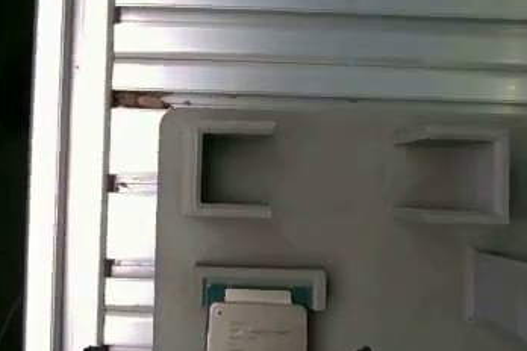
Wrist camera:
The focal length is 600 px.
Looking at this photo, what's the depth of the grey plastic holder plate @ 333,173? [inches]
10.8

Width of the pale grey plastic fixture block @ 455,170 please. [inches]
1.8

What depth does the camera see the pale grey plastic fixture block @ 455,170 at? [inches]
10.7

